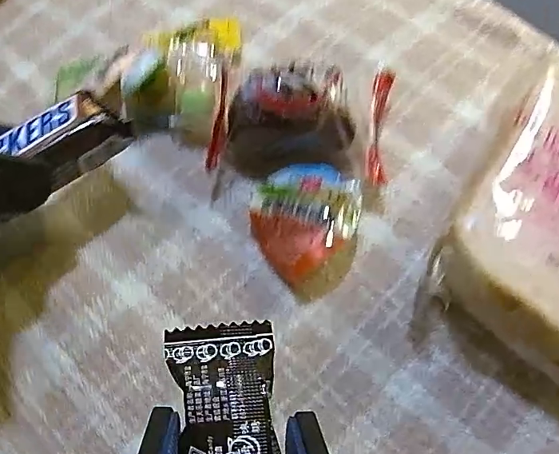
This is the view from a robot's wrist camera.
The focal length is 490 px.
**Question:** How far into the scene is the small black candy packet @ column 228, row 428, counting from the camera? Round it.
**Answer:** 0.11 m.

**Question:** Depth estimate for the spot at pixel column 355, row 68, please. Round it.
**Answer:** 0.22 m.

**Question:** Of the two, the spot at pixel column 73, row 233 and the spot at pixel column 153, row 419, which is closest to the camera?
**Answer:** The spot at pixel column 153, row 419.

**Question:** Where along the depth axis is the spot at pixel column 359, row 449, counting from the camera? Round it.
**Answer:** 0.15 m.

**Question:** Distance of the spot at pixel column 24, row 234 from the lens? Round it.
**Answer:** 0.19 m.

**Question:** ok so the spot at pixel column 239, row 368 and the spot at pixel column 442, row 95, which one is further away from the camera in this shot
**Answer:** The spot at pixel column 442, row 95.

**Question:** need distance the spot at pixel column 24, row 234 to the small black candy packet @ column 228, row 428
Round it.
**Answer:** 0.13 m.

